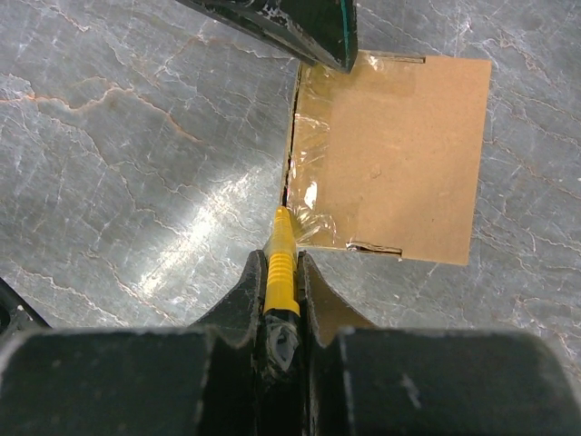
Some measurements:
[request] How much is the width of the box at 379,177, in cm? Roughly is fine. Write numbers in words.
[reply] Ten centimetres
